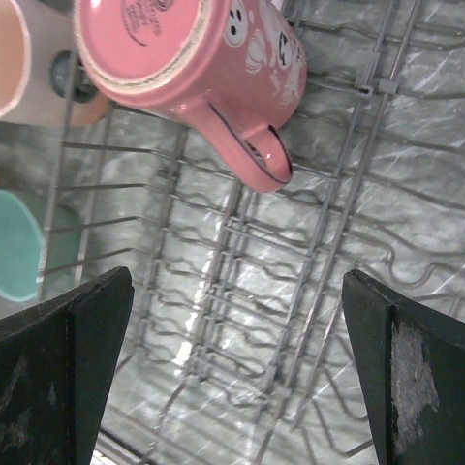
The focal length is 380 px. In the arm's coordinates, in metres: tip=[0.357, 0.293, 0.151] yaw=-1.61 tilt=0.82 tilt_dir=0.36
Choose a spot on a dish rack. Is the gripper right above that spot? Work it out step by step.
Dish rack: at (419, 188)
Where the gripper would land: (319, 228)
Offset right in the picture ≈ 0.065 m
Offset up in the picture ≈ 0.031 m
Picture right, in the arm's axes = (cos(yaw), sin(yaw)) = (cos(-1.61), sin(-1.61)) = (-0.039, -0.999)
Picture up, in the arm's axes = (-sin(yaw), cos(yaw)) = (0.999, -0.039)
Move = offset right · picture right + offset up · picture up = 0.065 · (-0.039, -0.999) + 0.031 · (0.999, -0.039) = (0.028, -0.066) m
Target = tip + move = (0.357, 0.293) + (0.028, -0.066) = (0.385, 0.227) m
Length of the move = √(0.028² + (-0.066)²) = 0.072 m
Lined up (within 0.02 m)? 0.072 ≥ 0.02, so no
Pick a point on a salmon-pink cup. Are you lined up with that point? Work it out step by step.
Salmon-pink cup: at (219, 67)
Where the gripper would land: (319, 228)
Offset right in the picture ≈ -0.021 m
Offset up in the picture ≈ 0.084 m
Picture right, in the arm's axes = (cos(yaw), sin(yaw)) = (cos(-1.61), sin(-1.61)) = (-0.039, -0.999)
Picture up, in the arm's axes = (-sin(yaw), cos(yaw)) = (0.999, -0.039)
Move = offset right · picture right + offset up · picture up = -0.021 · (-0.039, -0.999) + 0.084 · (0.999, -0.039) = (0.085, 0.018) m
Target = tip + move = (0.357, 0.293) + (0.085, 0.018) = (0.442, 0.311) m
Length of the move = √(0.085² + 0.018²) = 0.087 m
Lined up (within 0.02 m)? 0.087 ≥ 0.02, so no
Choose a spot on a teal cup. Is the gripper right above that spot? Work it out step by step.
Teal cup: at (6, 223)
Where the gripper would land: (319, 228)
Offset right in the picture ≈ -0.276 m
Offset up in the picture ≈ -0.006 m
Picture right, in the arm's axes = (cos(yaw), sin(yaw)) = (cos(-1.61), sin(-1.61)) = (-0.039, -0.999)
Picture up, in the arm's axes = (-sin(yaw), cos(yaw)) = (0.999, -0.039)
Move = offset right · picture right + offset up · picture up = -0.276 · (-0.039, -0.999) + (-0.006) · (0.999, -0.039) = (0.005, 0.276) m
Target = tip + move = (0.357, 0.293) + (0.005, 0.276) = (0.362, 0.569) m
Length of the move = √(0.005² + 0.276²) = 0.276 m
Lined up (within 0.02 m)? 0.276 ≥ 0.02, so no
